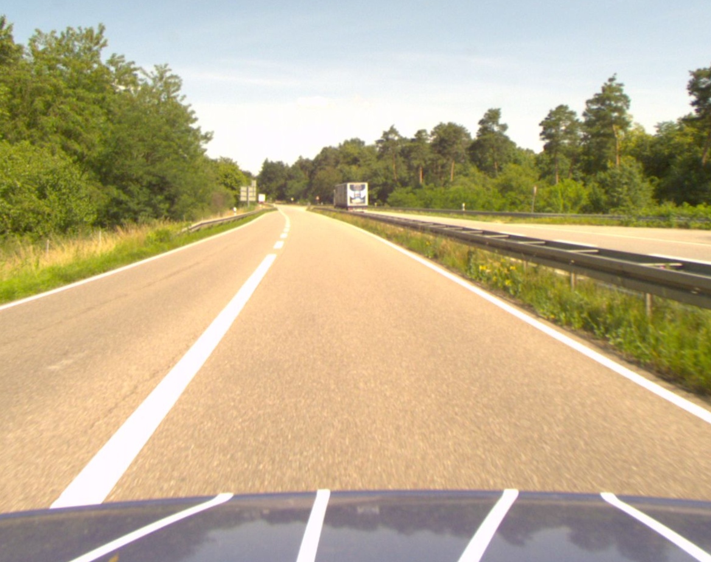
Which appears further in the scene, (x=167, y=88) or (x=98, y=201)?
(x=167, y=88)

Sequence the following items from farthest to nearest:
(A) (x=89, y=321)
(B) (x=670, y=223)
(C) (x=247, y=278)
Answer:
(B) (x=670, y=223), (C) (x=247, y=278), (A) (x=89, y=321)

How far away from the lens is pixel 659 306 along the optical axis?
19.9ft

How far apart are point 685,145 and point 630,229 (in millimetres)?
50277

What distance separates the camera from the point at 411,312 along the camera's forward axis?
931cm

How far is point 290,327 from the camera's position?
7.66 metres

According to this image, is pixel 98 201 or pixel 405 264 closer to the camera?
pixel 405 264

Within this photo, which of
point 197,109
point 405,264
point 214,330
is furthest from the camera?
point 197,109

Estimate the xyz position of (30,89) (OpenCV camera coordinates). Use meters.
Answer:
(-21.48, -12.56, 33.94)

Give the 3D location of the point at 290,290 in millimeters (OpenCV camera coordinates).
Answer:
(-1331, 146, 10876)

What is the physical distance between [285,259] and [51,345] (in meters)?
9.81

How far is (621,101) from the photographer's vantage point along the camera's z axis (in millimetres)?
69726

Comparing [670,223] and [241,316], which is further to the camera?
[670,223]

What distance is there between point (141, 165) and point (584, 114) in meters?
56.7

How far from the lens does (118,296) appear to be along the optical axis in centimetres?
1039

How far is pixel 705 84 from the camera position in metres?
58.6

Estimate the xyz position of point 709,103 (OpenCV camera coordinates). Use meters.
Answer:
(35.40, -18.08, 56.29)

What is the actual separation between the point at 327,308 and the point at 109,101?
38413mm

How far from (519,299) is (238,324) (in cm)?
445

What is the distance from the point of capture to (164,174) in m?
38.0

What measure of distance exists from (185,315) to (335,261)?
8.87 metres

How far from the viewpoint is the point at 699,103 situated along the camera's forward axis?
5729 cm

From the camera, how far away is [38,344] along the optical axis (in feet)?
22.7
